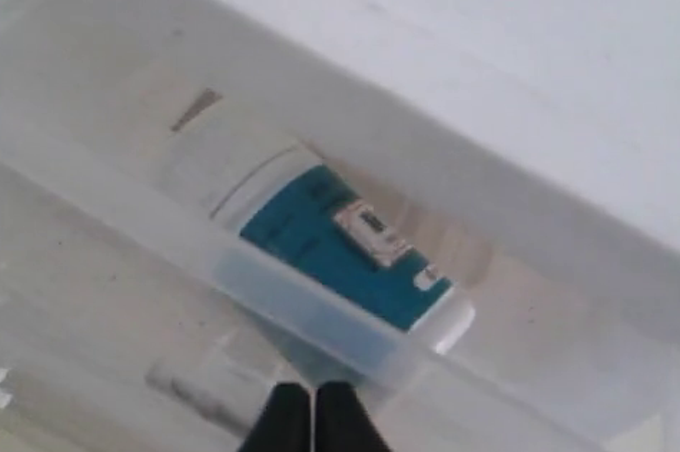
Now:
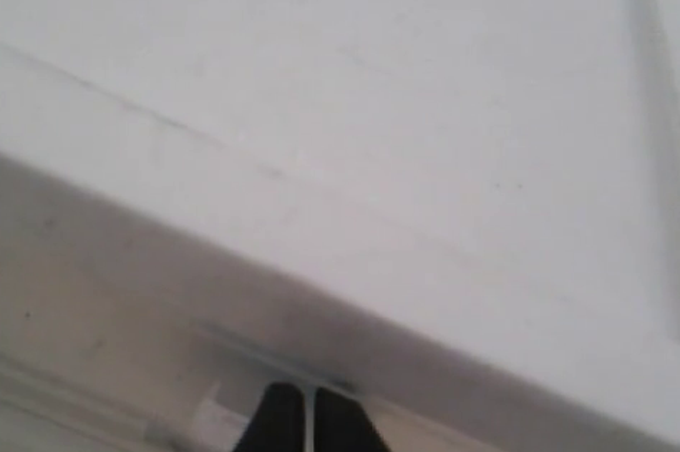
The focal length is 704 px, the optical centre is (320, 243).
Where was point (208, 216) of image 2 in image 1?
[370, 54]
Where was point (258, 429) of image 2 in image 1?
on the gripper
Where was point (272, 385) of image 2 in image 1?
on the gripper
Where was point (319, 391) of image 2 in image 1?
on the gripper
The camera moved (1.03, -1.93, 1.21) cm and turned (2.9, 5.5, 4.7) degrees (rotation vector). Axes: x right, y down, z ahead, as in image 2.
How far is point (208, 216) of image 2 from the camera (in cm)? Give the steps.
In image 1: (370, 54)
Lens distortion: small
With the camera's turn undone = (370, 54) rotated by (-2.9, -5.5, -4.7) degrees = (288, 91)
Shift in y = 91 - 216 = -125 px
Pixels from centre = 91 - 243 = -152 px
Depth = (focal length × move down - pixels from centre × move ahead) / shift = (704 × (-1.93) - (-152) × 1.21) / (-125) = (-1358.72 - (-183.92)) / (-125) = -1174.8 / (-125) = 9.4 cm
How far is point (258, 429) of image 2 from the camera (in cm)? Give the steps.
In image 1: it moves with the camera, so can't triangulate
Estimated depth ≈ 9.7 cm
